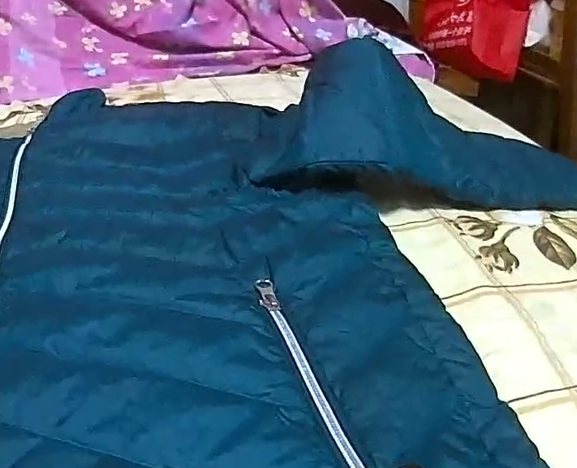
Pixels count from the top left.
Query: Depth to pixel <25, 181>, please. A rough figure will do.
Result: Close to 42 cm.
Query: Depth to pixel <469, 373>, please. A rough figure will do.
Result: Close to 25 cm.
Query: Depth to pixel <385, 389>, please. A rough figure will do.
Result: Close to 23 cm.
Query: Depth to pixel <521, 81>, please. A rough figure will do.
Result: Close to 115 cm.
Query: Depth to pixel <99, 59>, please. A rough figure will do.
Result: Close to 96 cm.
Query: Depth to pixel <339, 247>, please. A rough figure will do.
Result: Close to 33 cm.
